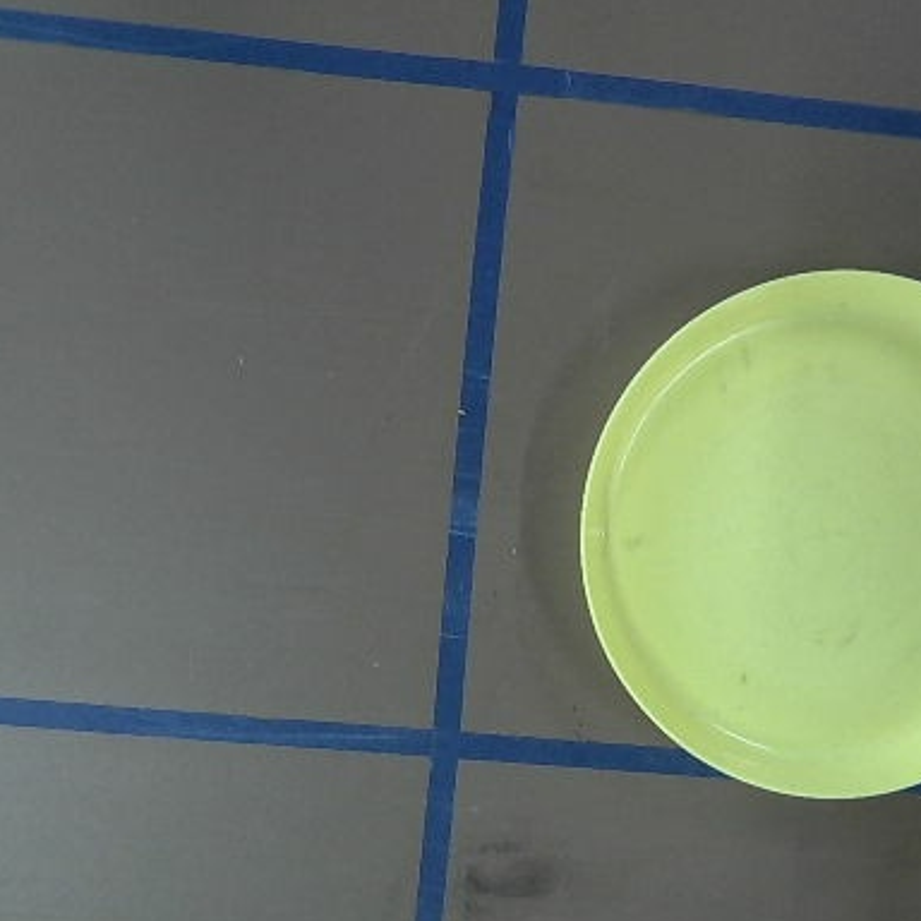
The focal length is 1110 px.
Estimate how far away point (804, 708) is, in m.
0.403
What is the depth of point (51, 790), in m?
0.393
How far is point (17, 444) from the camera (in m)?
0.385
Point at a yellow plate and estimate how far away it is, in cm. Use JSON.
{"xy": [843, 502], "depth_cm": 40.0}
